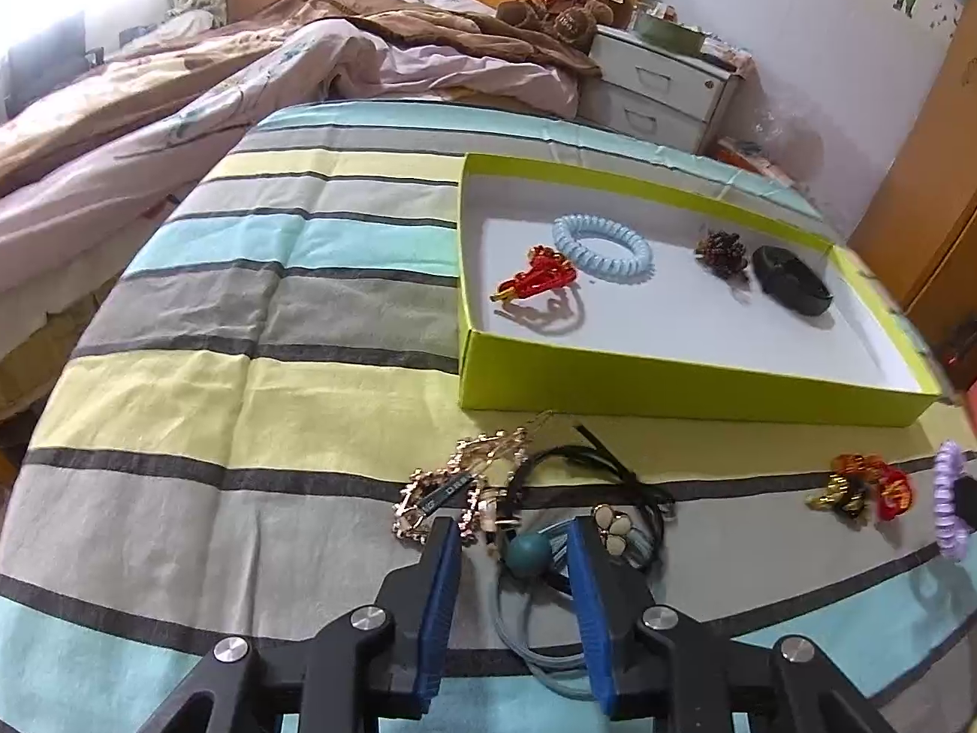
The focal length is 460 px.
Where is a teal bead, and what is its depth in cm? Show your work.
Position in the image: (528, 554)
Edge pixels: (505, 558), (552, 552)
Apparent size = sqrt((552 - 505)**2 + (558 - 552)**2) = 47 px
True size ~ 1.3 cm
Distance = focal length * true size / apparent size = 460 * 1.3 / 47 = 12.7 cm
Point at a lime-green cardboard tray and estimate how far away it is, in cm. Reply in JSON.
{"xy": [528, 371], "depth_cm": 14.4}
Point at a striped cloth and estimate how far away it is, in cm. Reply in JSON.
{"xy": [231, 432], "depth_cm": 13.0}
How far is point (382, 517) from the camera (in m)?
0.13
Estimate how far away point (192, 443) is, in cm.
12.2
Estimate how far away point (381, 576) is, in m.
0.12
